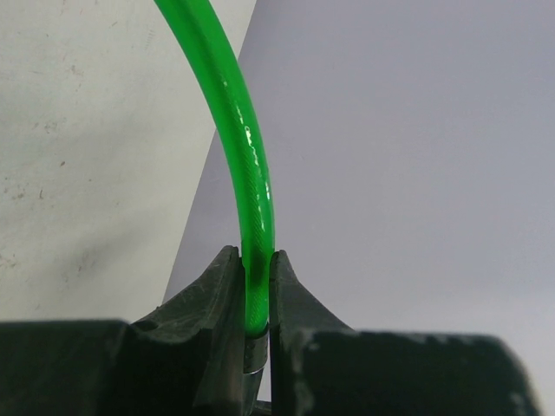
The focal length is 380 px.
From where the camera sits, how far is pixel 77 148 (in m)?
0.300

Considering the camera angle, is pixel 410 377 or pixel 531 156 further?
pixel 531 156

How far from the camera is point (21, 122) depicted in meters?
0.239

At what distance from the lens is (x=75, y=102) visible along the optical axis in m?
0.277

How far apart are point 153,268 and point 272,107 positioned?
12.56 inches

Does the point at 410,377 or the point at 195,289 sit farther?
the point at 195,289

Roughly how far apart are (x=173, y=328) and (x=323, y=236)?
58.9cm

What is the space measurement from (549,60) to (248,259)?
2.008ft

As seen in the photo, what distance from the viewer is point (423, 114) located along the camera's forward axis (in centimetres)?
58.1

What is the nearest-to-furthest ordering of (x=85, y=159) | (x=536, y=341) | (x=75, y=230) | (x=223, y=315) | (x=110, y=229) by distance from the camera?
(x=223, y=315) < (x=85, y=159) < (x=75, y=230) < (x=110, y=229) < (x=536, y=341)

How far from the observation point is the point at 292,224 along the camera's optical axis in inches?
25.89

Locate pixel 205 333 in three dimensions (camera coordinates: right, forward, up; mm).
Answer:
(-13, 68, -23)

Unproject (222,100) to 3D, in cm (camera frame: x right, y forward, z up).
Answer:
(-1.5, 10.3, 2.9)

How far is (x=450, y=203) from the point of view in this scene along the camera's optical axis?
60.3cm

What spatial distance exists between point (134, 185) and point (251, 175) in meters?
0.335

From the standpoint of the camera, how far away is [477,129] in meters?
0.572

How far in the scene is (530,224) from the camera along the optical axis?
1.939 feet
